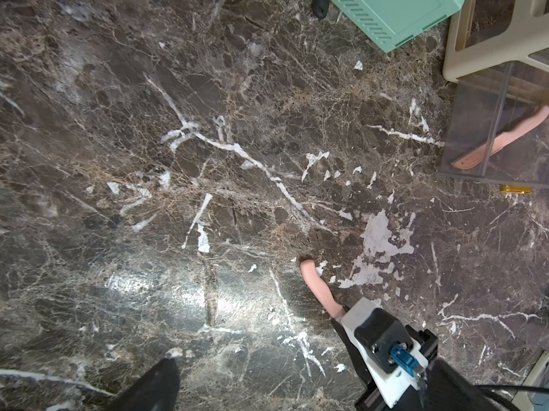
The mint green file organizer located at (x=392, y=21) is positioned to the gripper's right.
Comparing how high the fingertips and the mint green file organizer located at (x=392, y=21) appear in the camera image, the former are lower.
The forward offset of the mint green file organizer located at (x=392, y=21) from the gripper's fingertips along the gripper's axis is 0.233 m.
